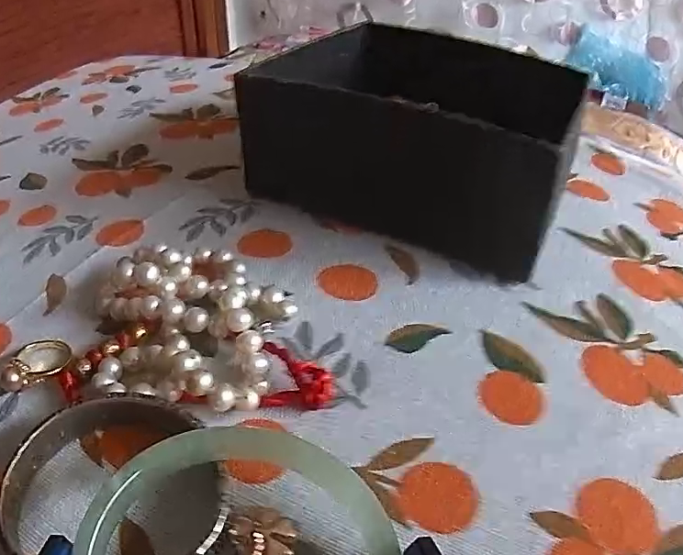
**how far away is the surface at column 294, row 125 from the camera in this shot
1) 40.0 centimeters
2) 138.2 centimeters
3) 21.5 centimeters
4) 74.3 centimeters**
3) 21.5 centimeters

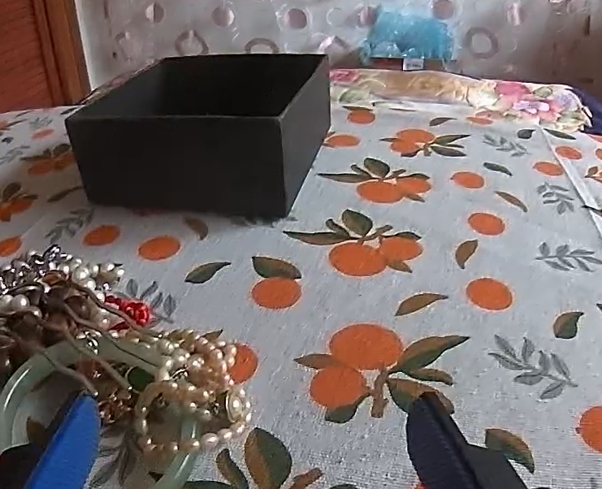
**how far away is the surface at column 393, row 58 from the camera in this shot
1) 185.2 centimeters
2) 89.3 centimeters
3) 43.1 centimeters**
1) 185.2 centimeters

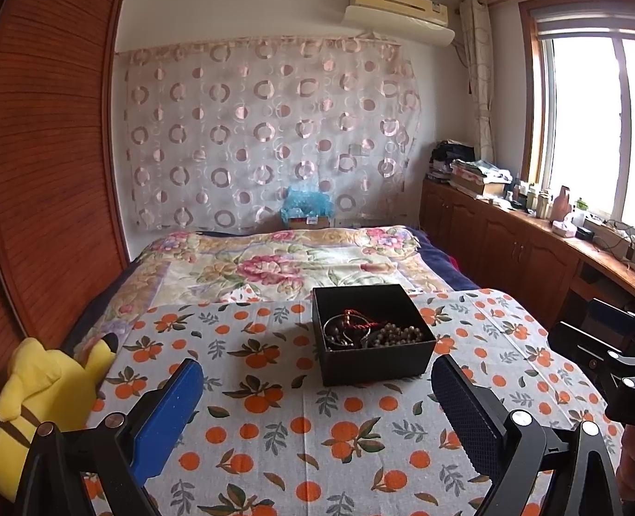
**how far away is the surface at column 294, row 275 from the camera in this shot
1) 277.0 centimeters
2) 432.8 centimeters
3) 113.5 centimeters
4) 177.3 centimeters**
3) 113.5 centimeters

